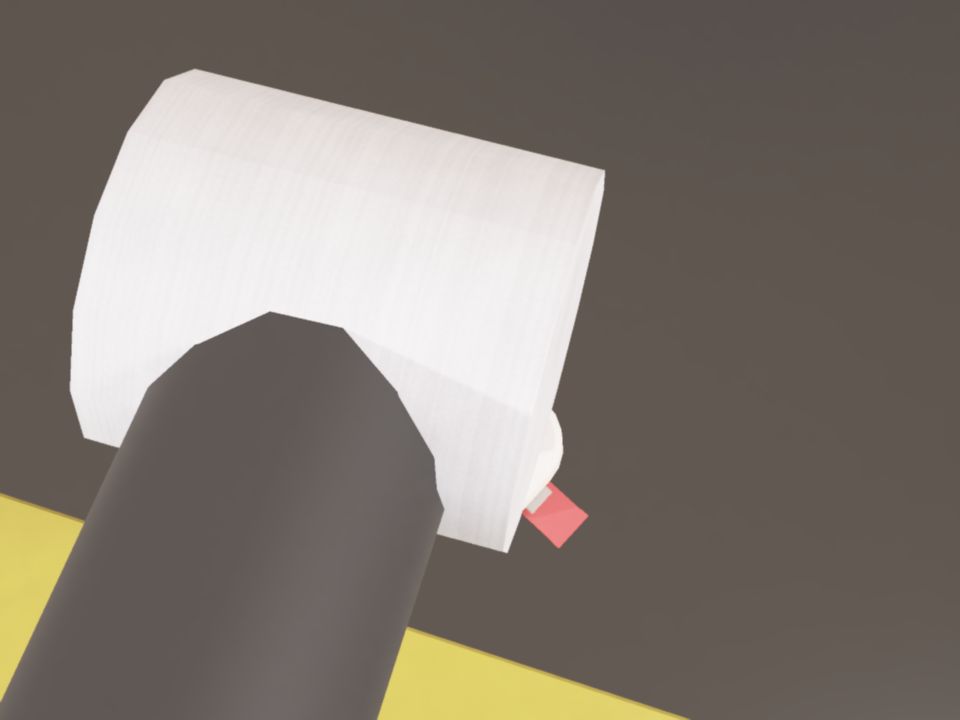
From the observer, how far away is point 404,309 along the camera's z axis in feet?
1.185

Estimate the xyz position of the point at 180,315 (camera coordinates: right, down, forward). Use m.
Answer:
(-0.069, -0.010, 0.367)

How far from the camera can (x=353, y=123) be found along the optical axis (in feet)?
1.283

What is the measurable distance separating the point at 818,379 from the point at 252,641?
5.363 ft

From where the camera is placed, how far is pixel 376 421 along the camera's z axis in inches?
14.06

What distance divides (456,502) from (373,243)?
0.210 ft

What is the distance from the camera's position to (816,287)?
6.351 feet

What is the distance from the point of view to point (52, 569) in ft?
2.785

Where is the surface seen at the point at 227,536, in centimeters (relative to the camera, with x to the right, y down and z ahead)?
(-5.2, 3.7, 33.2)

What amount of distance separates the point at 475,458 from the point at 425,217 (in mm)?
57

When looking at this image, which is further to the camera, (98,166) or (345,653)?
(98,166)

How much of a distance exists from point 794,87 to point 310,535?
1794 mm

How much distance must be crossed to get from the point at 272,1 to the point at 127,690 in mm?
1854

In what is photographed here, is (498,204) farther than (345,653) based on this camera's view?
Yes

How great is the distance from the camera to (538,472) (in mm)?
542

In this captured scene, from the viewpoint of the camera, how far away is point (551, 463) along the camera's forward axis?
1.782ft

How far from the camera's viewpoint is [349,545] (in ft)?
1.121

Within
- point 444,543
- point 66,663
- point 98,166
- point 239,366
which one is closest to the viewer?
point 66,663

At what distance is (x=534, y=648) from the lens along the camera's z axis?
5.836 ft

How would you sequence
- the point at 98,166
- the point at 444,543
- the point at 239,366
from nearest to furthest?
the point at 239,366, the point at 444,543, the point at 98,166

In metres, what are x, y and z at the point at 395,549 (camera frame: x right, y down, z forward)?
(-0.019, 0.042, 0.353)

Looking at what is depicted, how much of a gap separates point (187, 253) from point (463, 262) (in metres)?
0.063
